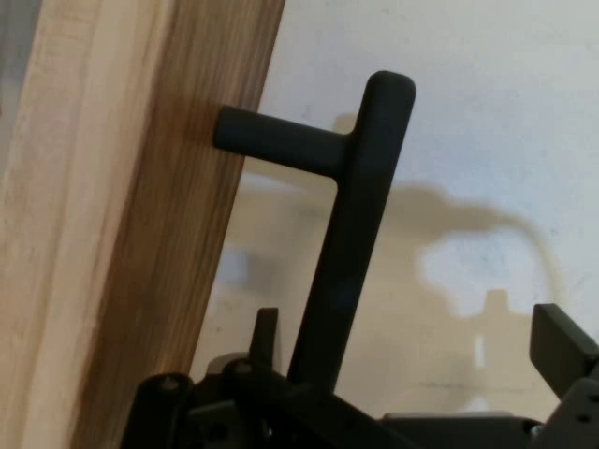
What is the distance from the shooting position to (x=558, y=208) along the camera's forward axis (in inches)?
9.01

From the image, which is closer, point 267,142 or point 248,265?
point 267,142

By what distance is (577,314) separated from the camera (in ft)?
0.75

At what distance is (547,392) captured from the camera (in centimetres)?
23.0

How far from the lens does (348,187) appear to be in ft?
0.54

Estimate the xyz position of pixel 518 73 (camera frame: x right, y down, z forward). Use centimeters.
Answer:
(8.8, -6.1, 23.1)

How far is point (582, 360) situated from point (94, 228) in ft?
0.39

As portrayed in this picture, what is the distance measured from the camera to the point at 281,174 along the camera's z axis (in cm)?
24.5

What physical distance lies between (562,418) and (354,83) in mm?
169

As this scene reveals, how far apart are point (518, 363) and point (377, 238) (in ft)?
0.25

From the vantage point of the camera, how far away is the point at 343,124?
0.24 meters

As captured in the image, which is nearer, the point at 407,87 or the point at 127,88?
the point at 127,88

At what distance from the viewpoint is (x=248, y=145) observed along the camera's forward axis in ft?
0.55

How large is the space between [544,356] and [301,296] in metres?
0.11

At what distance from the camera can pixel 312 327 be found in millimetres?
167

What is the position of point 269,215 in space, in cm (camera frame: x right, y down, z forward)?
(-1.4, -0.4, 24.6)

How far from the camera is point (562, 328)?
0.494ft

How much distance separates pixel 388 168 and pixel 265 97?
10.1cm

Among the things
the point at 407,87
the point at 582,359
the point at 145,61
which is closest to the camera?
the point at 145,61

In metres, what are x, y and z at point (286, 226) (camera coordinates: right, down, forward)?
(-0.006, 0.001, 0.245)

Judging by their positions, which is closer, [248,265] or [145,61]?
[145,61]

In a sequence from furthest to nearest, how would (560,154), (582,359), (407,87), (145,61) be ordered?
1. (560,154)
2. (407,87)
3. (582,359)
4. (145,61)

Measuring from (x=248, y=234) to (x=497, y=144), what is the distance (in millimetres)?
110
